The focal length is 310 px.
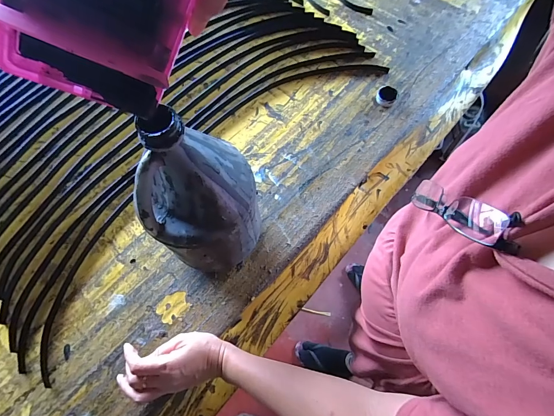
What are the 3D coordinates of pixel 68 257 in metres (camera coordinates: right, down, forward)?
(-0.345, 0.082, 0.510)

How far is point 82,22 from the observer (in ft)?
0.573

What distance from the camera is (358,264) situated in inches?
52.28

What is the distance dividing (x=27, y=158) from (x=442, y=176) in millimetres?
707

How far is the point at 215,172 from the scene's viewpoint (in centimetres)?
31.5

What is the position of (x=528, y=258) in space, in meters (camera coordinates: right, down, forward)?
(0.166, 0.033, 0.204)

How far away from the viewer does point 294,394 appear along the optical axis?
35.4 centimetres

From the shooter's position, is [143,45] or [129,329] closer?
[143,45]

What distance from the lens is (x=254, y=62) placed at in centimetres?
68.7

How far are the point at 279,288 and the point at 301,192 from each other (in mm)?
172

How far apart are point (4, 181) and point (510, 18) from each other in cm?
116.0

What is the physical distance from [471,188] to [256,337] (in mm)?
374

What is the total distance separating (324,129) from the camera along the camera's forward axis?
0.611 m

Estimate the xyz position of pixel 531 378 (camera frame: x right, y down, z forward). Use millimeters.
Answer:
(147, 98, 178)

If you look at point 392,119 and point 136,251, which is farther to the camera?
point 392,119

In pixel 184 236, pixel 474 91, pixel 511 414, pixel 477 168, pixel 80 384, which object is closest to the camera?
pixel 511 414

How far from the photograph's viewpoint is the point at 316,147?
59.4cm

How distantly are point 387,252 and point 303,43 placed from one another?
0.527m

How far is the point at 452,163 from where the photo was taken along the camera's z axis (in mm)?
307

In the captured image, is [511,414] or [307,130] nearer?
[511,414]

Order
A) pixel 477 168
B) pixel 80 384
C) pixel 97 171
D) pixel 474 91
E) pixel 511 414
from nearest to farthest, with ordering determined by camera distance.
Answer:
pixel 511 414, pixel 477 168, pixel 80 384, pixel 97 171, pixel 474 91

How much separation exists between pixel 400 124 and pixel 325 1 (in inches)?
15.87

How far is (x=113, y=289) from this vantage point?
19.11 inches
